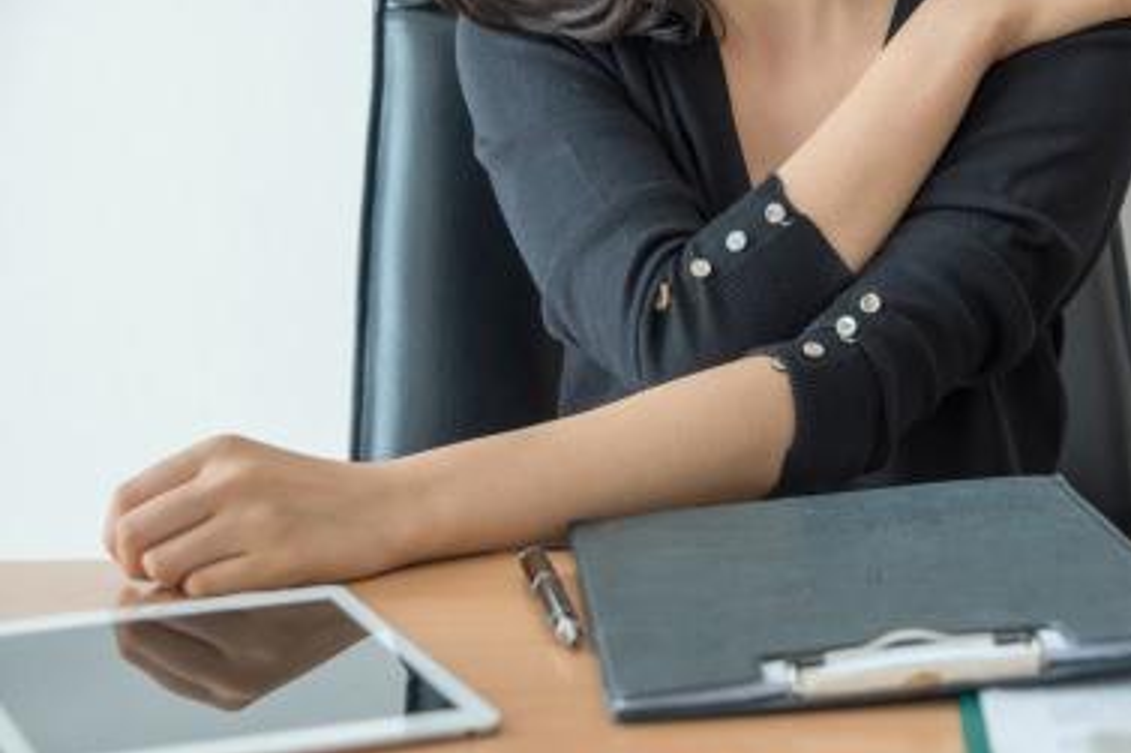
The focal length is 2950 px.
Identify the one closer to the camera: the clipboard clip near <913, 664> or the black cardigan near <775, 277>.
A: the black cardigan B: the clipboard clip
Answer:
B
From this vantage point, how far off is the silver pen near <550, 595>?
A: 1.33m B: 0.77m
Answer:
A
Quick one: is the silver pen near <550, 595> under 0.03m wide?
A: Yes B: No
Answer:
A
